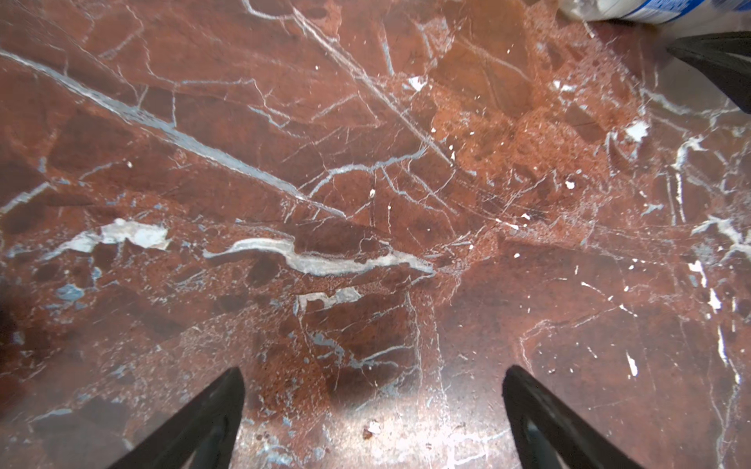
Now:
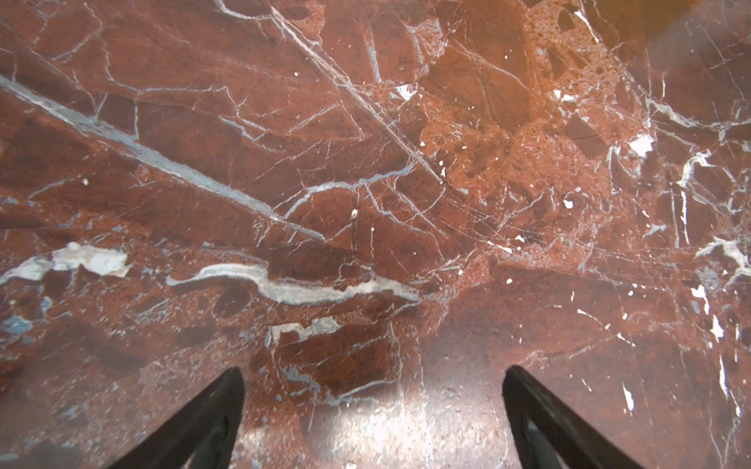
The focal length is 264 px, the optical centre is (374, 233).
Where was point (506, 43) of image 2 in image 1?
[508, 39]
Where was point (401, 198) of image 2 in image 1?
[415, 179]
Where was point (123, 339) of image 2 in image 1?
[165, 306]
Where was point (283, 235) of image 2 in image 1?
[308, 213]
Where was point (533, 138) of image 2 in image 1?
[535, 125]
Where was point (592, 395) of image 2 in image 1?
[598, 361]
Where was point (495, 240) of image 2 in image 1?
[503, 218]
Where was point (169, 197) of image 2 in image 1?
[205, 178]
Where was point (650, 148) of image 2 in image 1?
[645, 133]
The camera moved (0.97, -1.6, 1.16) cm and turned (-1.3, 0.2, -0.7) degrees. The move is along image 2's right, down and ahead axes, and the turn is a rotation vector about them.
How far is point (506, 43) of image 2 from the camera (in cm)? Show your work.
Same point in image 1: (508, 39)
Lens distortion: small, but non-square pixels can throw off triangulation
Depth by eye ≈ 18.0 cm
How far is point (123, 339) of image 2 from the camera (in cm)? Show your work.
Same point in image 1: (165, 306)
Lens distortion: small
Without the rotation = (165, 306) rotated by (1.3, -0.2, 0.7) degrees = (164, 297)
Parallax in y = 297 - 339 = -42 px
Pixels from centre = 297 - 233 = 64 px
Depth = (focal length × move down - pixels from centre × move ahead) / parallax = (264 × (-1.6) - 64 × 1.16) / (-42) = (-422.4 - 74.24) / (-42) = -496.64 / (-42) = 11.8 cm
